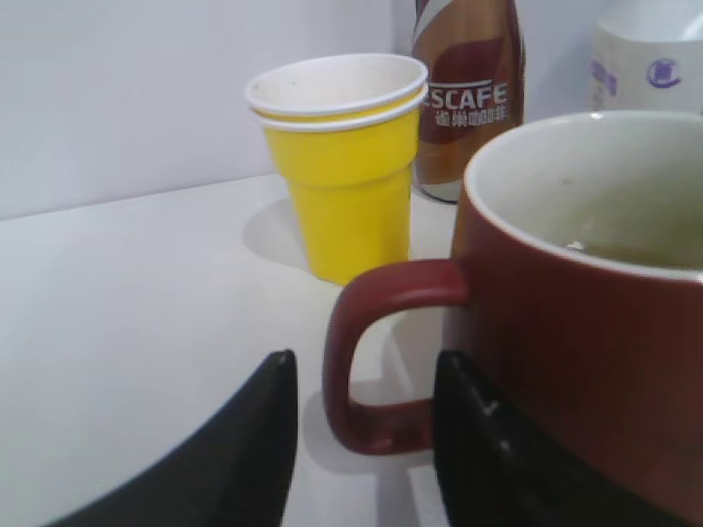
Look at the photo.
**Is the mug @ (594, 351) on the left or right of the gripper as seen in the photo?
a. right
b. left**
a.

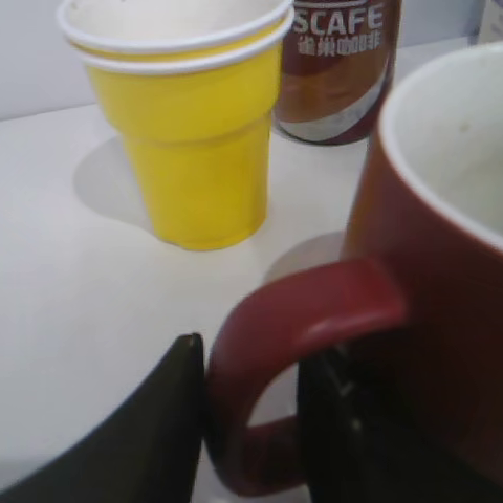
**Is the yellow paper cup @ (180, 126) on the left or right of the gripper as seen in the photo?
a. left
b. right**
a.

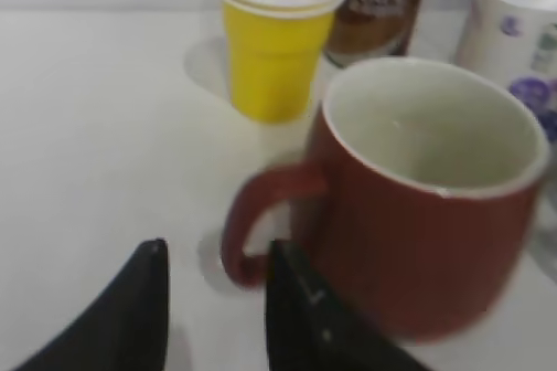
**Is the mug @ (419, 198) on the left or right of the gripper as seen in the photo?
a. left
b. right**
b.

